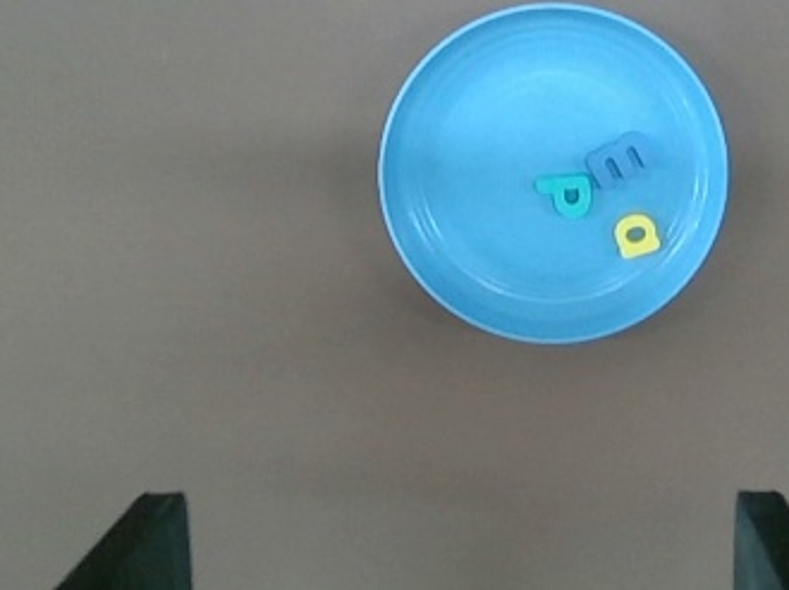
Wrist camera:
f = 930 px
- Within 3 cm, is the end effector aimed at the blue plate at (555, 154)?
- nope
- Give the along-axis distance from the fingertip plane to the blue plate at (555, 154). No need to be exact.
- 38 cm
